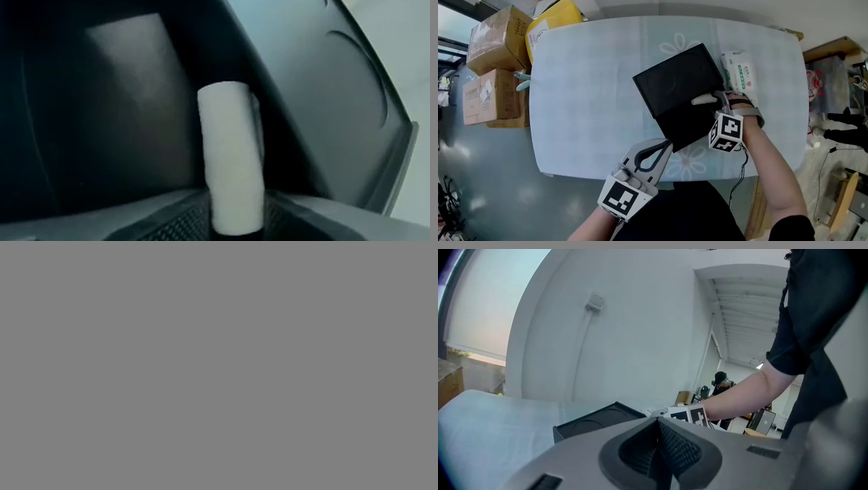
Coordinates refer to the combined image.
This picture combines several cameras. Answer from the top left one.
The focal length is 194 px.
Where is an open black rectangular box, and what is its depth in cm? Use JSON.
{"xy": [59, 72], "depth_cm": 9.8}
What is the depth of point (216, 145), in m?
0.099
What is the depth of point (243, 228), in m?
0.094
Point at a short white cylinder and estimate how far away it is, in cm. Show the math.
Location: (230, 150)
Endpoints: (204, 161), (259, 155)
Apparent size = √((259 − 204)² + (161 − 155)²) = 55 px
True size ≈ 2.9 cm
Distance = focal length × true size / apparent size = 194 × 2.9 / 55 = 10.2 cm
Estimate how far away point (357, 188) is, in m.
0.094
